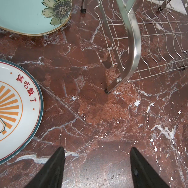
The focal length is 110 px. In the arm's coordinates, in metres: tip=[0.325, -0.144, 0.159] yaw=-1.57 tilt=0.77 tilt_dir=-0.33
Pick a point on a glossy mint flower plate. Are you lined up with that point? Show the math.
Glossy mint flower plate: at (22, 14)
Spot straight below the gripper: (77, 136)
Offset right in the picture ≈ -0.139 m
Offset up in the picture ≈ 0.254 m
Picture right, in the arm's axes = (cos(yaw), sin(yaw)) = (cos(-1.57), sin(-1.57)) = (0.001, -1.000)
Picture up, in the arm's axes = (-sin(yaw), cos(yaw)) = (1.000, 0.001)
Move = offset right · picture right + offset up · picture up = -0.139 · (0.001, -1.000) + 0.254 · (1.000, 0.001) = (0.254, 0.139) m
Goal = tip + move = (0.325, -0.144) + (0.254, 0.139) = (0.579, -0.005) m
Distance to move = √(0.254² + 0.139²) = 0.290 m
Lined up (within 0.02 m)? 0.290 ≥ 0.02, so no
